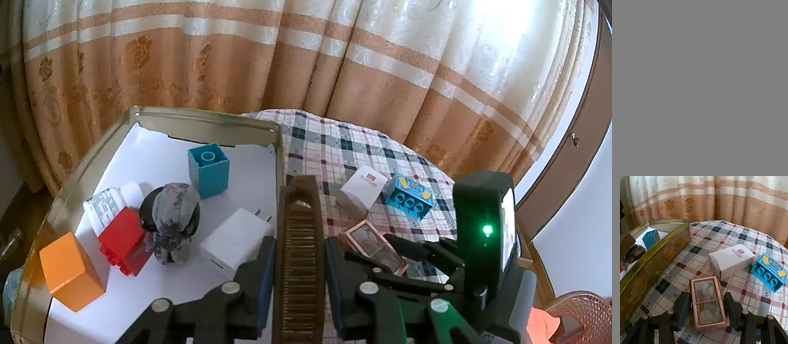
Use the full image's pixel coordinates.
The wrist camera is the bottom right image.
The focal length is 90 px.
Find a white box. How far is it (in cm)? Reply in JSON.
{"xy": [731, 258], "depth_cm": 14.1}
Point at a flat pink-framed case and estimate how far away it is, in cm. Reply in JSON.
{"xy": [708, 300], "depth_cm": 10.7}
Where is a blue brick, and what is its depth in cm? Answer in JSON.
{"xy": [770, 273], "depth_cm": 12.1}
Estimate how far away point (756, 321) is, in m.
0.065
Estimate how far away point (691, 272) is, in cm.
15.9
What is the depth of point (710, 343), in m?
0.086
